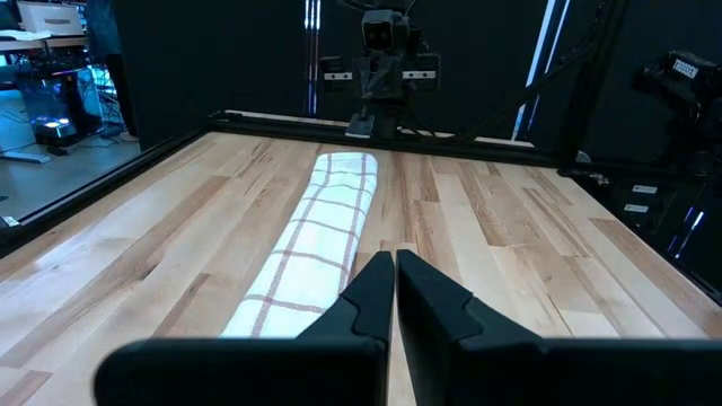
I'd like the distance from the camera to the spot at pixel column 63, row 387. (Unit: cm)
24.4 centimetres.
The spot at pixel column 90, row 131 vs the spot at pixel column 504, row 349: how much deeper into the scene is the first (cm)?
330.8 centimetres.
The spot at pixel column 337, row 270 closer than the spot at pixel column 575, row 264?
Yes.
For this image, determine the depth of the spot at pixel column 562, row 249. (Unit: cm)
46.2 centimetres.
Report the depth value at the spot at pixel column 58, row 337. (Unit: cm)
27.9 centimetres.
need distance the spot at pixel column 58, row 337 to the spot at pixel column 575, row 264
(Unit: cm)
51.3 centimetres.
